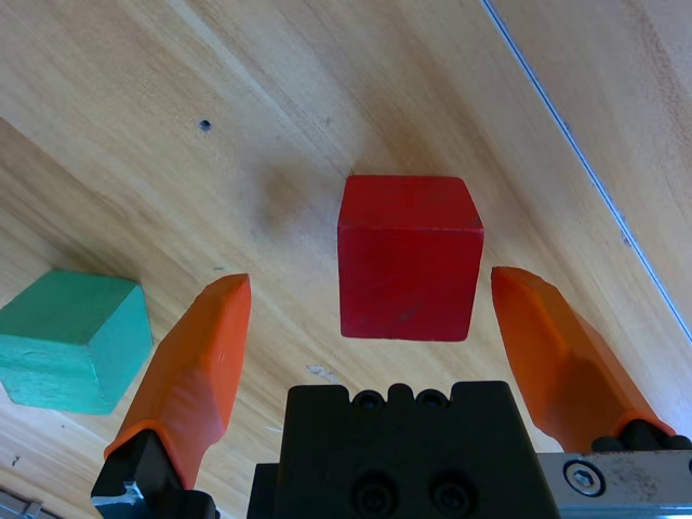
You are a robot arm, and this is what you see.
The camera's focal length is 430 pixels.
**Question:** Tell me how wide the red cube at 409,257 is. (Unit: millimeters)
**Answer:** about 39 millimeters

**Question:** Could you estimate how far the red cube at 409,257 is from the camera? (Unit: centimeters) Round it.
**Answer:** about 12 centimeters

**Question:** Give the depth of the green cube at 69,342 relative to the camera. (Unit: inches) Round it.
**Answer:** about 6 inches

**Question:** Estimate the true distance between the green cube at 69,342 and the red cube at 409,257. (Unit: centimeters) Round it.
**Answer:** about 12 centimeters

